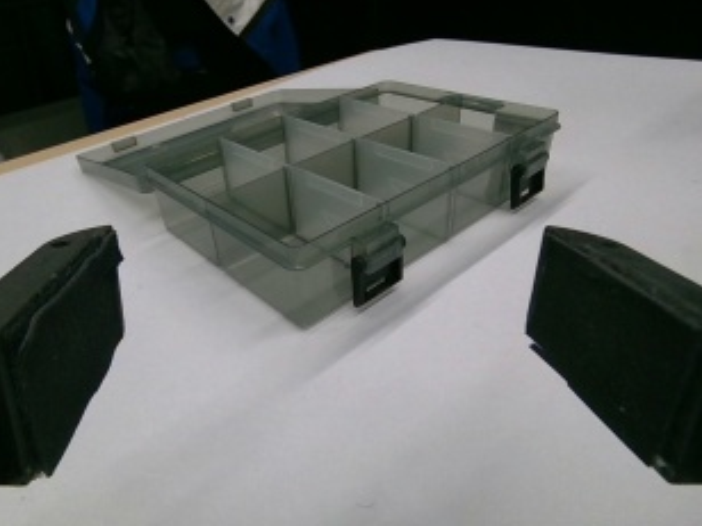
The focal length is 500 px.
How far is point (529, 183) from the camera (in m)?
0.266
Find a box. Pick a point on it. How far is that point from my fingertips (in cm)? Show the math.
Where the fingertips would meet: pixel (336, 281), depth ≈ 11.2 cm
Box: pixel (313, 183), depth ≈ 23.5 cm
Forward = object depth - fingertip depth = 23.5 - 11.2 = 12.3 cm
Right of the fingertips ≈ 0.1 cm
Down from the fingertips ≈ -3.9 cm
Straight-line distance = √(forward² + right² + down²) = √(12.3² + 0.1² + (-3.9)²) = 12.9 cm
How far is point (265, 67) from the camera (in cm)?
118.0
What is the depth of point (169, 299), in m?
0.226
